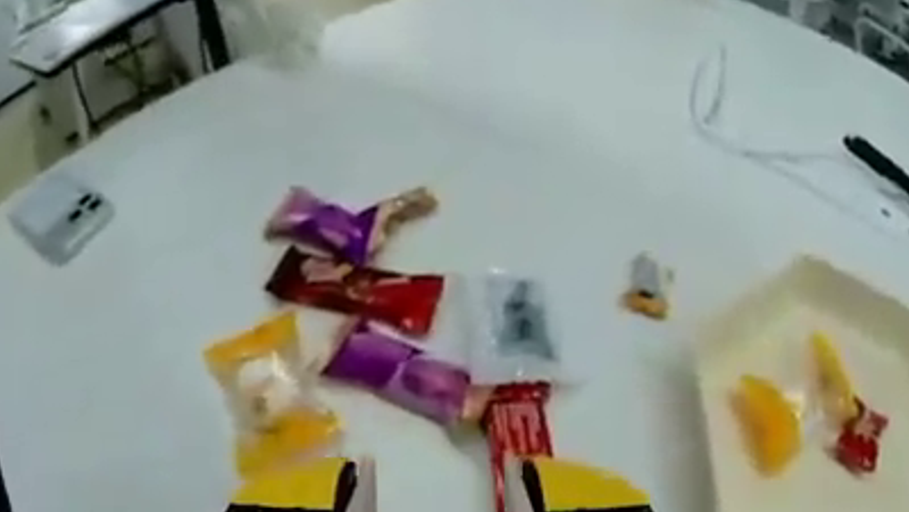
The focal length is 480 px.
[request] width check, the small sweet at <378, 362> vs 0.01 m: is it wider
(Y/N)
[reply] Y
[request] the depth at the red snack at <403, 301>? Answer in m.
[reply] 0.246 m
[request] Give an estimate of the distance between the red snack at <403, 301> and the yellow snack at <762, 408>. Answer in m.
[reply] 0.187 m
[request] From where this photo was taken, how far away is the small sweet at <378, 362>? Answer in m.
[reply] 0.214 m
